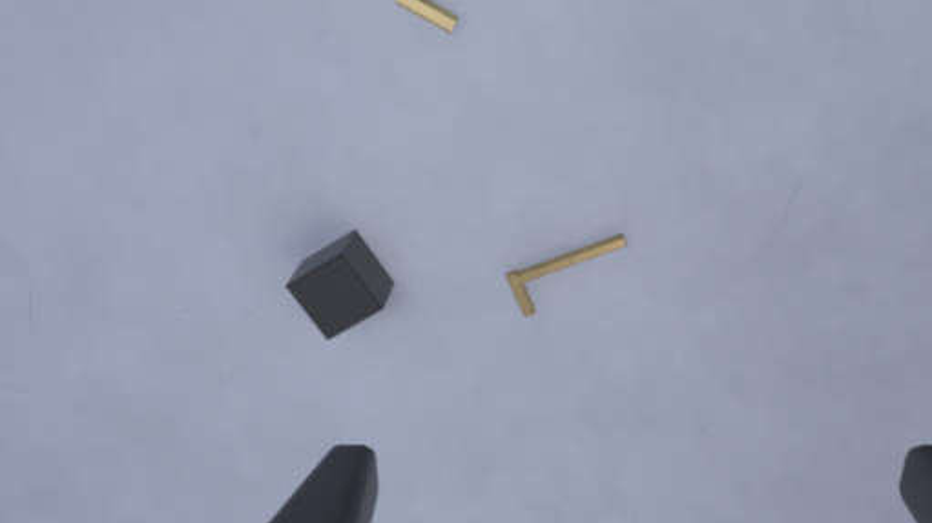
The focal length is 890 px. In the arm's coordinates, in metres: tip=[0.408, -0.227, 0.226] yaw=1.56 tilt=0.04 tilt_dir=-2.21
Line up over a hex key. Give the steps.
Hex key: at (555, 265)
Where the gripper would land: (584, 94)
Gap right in the image ≈ -0.011 m
Gap up in the image ≈ -0.072 m
Image right, in the arm's axes = (cos(yaw), sin(yaw)) = (cos(1.56), sin(1.56)) = (0.011, 1.000)
Image up, in the arm's axes = (-sin(yaw), cos(yaw)) = (-1.000, 0.011)
Move = gap right × image right + gap up × image up = -0.011 × (0.011, 1.000) + (-0.072) × (-1.000, 0.011) = (0.072, -0.012) m
Goal = tip + move = (0.408, -0.227) + (0.072, -0.012) = (0.480, -0.239) m
Distance to move = √(0.072² + (-0.012)²) = 0.073 m
Already lined up (within 0.02 m)? 0.073 ≥ 0.02, so no
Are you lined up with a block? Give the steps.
Block: at (341, 285)
Where the gripper would land: (584, 94)
Gap right in the image ≈ -0.100 m
Gap up in the image ≈ -0.072 m
Image right, in the arm's axes = (cos(yaw), sin(yaw)) = (cos(1.56), sin(1.56)) = (0.011, 1.000)
Image up, in the arm's axes = (-sin(yaw), cos(yaw)) = (-1.000, 0.011)
Move = gap right × image right + gap up × image up = -0.100 × (0.011, 1.000) + (-0.072) × (-1.000, 0.011) = (0.071, -0.101) m
Goal = tip + move = (0.408, -0.227) + (0.071, -0.101) = (0.479, -0.328) m
Distance to move = √(0.071² + (-0.101)²) = 0.123 m
Lined up (within 0.02 m)? 0.123 ≥ 0.02, so no
